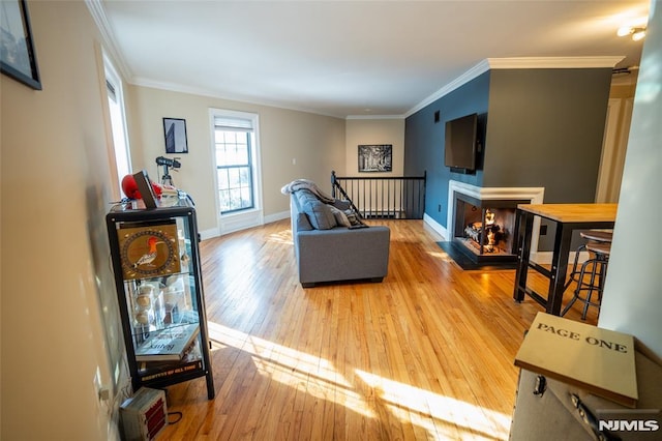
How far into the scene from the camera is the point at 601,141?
3678 mm

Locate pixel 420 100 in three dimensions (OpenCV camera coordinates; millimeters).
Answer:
(1749, -2336, 6152)

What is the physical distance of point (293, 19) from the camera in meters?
2.35

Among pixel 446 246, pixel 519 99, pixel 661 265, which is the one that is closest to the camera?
pixel 661 265

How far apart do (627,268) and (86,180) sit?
2.23 metres

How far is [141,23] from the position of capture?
8.02 feet

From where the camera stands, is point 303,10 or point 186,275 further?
point 303,10

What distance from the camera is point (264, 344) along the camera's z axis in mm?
2354

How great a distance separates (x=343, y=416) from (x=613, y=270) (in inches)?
55.0

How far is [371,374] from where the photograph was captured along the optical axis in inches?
78.9

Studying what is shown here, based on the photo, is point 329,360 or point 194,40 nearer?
point 329,360

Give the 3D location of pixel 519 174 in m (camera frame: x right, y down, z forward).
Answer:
(2.26, -0.55, 3.77)

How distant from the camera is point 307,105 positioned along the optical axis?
21.4ft

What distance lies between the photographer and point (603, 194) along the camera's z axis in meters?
4.66

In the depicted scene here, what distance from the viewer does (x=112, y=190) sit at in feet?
7.15

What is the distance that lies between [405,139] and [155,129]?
5842 millimetres

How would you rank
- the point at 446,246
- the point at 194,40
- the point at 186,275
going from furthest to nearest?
the point at 446,246 → the point at 194,40 → the point at 186,275

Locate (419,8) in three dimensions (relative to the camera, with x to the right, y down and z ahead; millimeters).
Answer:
(618, -1477, 2197)

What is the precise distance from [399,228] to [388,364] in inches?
163

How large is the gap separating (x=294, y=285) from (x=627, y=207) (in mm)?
2837

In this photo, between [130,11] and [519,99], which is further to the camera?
[519,99]

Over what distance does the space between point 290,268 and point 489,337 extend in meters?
2.32

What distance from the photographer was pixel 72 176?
4.30 feet
